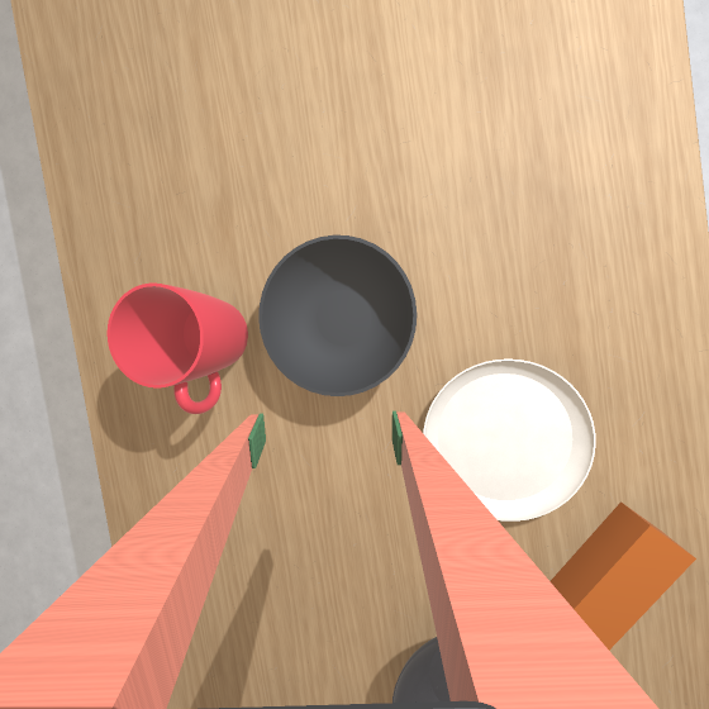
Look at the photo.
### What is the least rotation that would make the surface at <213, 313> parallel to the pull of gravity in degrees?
~2°.

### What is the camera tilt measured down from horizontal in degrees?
~81°.

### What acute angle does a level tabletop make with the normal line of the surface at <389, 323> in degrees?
~51°.

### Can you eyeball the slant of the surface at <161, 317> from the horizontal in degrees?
~86°.

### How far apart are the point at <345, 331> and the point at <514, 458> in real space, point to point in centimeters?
~18.6 cm.

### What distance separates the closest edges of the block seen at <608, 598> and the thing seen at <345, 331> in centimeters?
~22.1 cm.

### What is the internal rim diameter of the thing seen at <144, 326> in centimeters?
~7.1 cm.

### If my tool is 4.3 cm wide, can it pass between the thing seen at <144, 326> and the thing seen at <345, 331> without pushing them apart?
Nope.

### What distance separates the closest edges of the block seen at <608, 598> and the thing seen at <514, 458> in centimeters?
~4.1 cm.

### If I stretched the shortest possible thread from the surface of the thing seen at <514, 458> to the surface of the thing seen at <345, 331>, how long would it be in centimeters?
~4.7 cm.

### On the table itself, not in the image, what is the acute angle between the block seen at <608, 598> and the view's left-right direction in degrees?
~54°.

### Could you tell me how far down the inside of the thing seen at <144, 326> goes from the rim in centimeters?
~8.5 cm.

